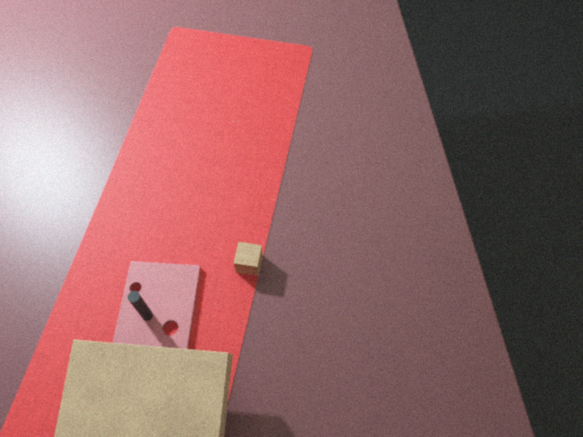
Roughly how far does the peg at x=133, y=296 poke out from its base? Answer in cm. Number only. 6.3
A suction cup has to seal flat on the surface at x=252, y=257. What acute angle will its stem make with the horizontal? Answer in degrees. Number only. 90
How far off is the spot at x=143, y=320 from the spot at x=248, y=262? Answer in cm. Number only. 13.6
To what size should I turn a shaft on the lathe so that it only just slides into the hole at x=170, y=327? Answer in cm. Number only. 1.8
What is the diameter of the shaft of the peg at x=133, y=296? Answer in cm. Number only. 1.3
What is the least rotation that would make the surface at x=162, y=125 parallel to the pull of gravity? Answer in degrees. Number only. 90
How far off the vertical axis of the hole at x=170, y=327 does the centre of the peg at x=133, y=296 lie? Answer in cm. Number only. 3.1
